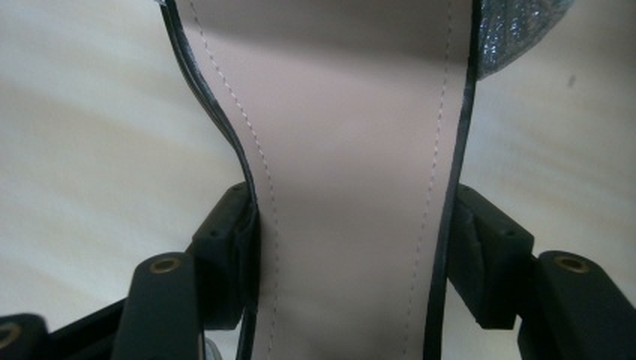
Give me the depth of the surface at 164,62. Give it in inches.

6.0

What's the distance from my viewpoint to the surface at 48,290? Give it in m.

0.160

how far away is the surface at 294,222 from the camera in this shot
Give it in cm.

7.9

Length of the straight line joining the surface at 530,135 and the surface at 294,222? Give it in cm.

10.7

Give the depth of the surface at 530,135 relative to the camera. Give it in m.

0.129

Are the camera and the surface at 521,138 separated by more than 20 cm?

No

